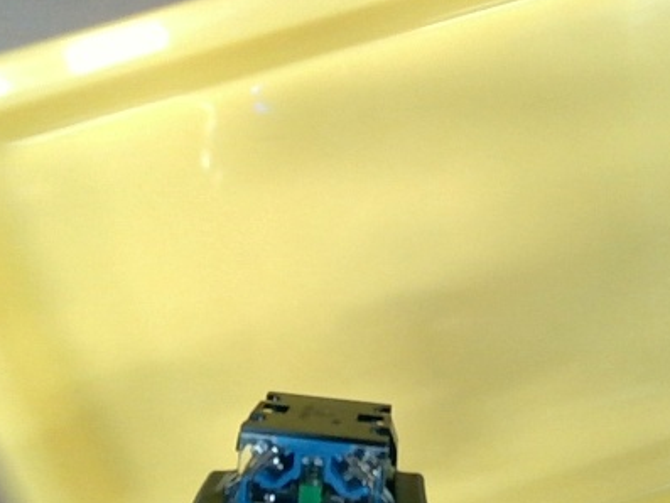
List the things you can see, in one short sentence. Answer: I can see a yellow tray or bin, a black and blue gripper-like device with a green part, and a bit of grey background.
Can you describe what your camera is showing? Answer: The picture looks down on a smooth, shiny yellow surface with a raised rim, like a tray or bin, with a black and blue gripper-like device at the bottom edge.
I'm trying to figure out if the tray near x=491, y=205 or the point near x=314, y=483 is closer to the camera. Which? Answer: point near x=314, y=483
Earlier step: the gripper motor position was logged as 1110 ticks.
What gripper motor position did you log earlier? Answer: The gripper motor position I logged was 1110 ticks.
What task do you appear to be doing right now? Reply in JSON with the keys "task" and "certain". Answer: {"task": "unclear; the gripper is over an empty-looking yellow tray or bin", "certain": false}
